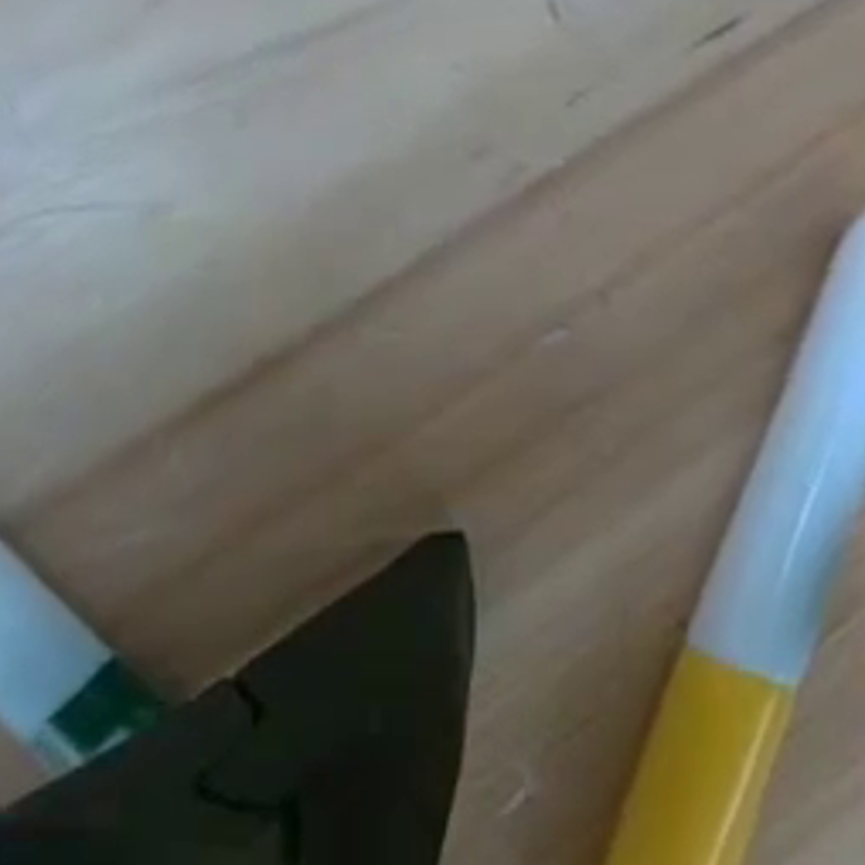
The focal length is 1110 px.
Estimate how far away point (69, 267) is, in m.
0.092
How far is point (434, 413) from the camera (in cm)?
10.1
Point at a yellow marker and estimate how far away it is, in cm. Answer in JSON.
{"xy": [757, 624], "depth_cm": 10.7}
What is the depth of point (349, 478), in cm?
9.9
